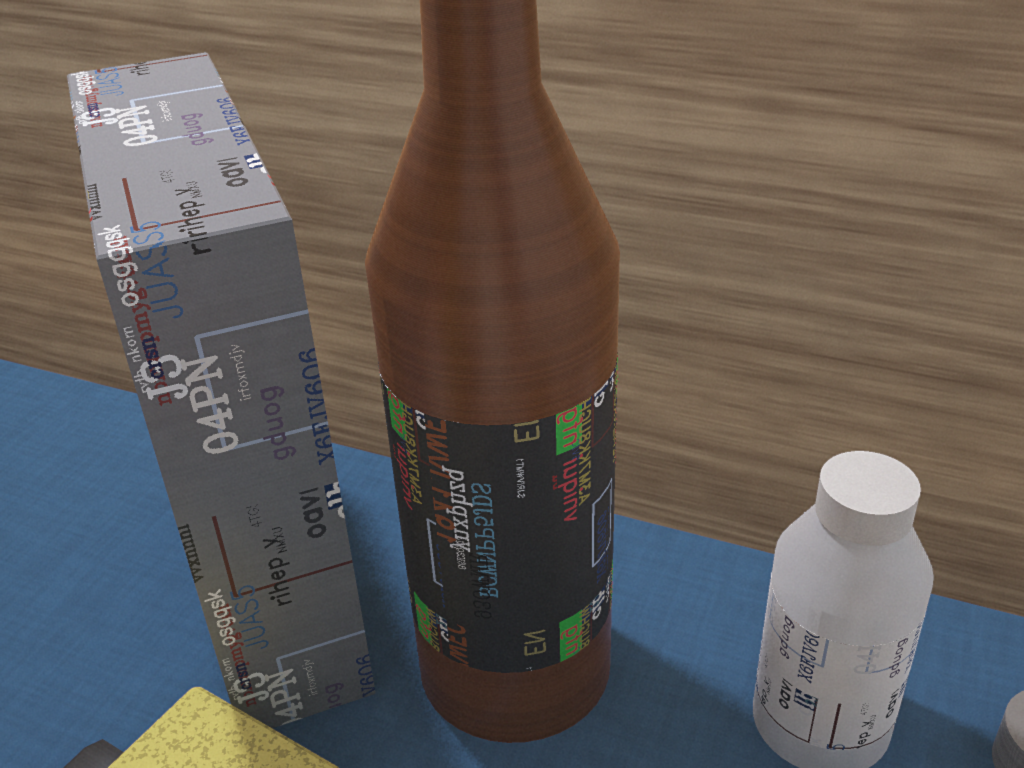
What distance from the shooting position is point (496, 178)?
11.08 inches

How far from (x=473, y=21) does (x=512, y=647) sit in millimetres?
207

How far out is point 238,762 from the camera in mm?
353

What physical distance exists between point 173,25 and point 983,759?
53.5 centimetres

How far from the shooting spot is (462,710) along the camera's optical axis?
15.57 inches

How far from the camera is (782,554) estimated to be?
1.165 ft

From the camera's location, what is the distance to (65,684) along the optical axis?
0.43 m

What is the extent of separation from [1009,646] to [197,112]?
368 mm

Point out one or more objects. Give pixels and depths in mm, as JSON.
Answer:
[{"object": "box", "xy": [225, 378], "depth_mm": 317}]

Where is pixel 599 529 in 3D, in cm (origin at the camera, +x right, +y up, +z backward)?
(2.9, -4.9, -35.7)

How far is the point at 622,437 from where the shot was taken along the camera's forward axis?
25.09 inches

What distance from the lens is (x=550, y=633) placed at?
36.7 centimetres

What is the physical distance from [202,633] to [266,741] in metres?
0.10

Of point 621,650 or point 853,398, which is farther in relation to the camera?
point 853,398

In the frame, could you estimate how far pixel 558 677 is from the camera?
382 mm

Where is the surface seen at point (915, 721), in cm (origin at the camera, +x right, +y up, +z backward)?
(15.0, -12.6, -39.9)

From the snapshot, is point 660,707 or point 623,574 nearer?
point 660,707

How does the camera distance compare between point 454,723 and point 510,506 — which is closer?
point 510,506
